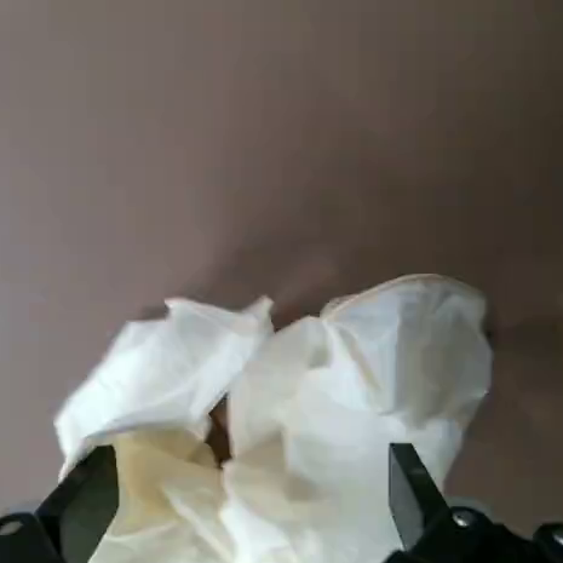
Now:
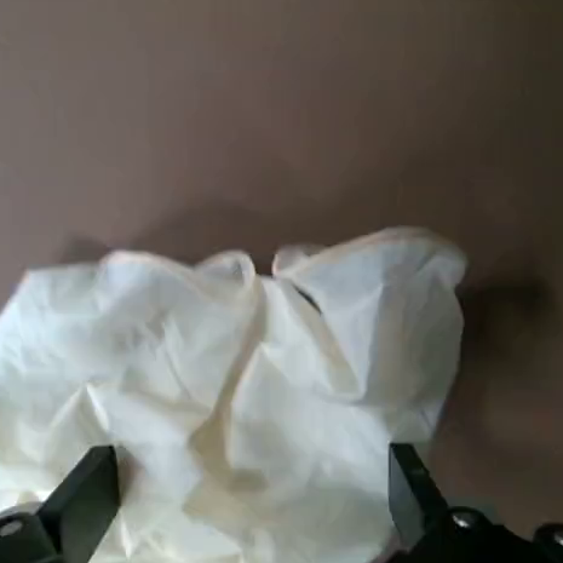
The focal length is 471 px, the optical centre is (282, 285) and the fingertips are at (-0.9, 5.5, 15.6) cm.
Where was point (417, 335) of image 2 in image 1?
[440, 360]
